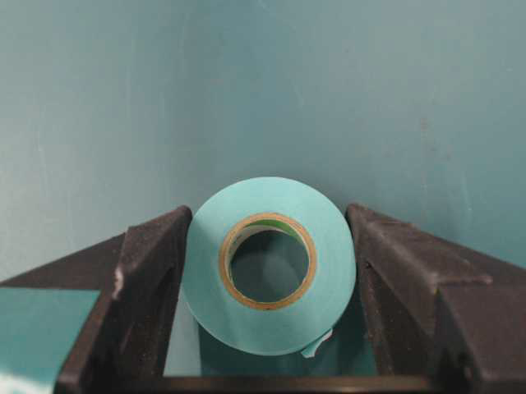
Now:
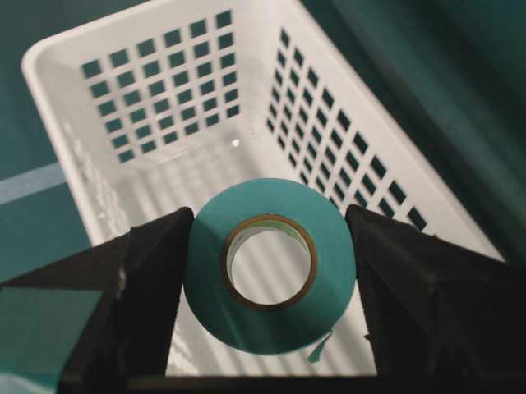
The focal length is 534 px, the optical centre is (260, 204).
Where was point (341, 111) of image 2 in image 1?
out of view
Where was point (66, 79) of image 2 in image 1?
out of view
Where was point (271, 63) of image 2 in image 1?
out of view
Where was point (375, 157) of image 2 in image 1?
out of view
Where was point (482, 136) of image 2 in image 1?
out of view
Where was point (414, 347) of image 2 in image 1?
on the gripper
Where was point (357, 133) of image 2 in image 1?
out of view
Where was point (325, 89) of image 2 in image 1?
out of view
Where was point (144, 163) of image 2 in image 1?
out of view
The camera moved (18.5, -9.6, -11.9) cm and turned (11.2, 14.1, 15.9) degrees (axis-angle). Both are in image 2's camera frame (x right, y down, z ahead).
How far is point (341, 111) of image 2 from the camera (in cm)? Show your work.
Match in image 1: out of view, so can't triangulate
Depth by eye: about 27.1 cm
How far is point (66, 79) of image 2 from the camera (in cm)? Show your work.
Match in image 1: out of view, so can't triangulate
Depth by eye: about 27.2 cm
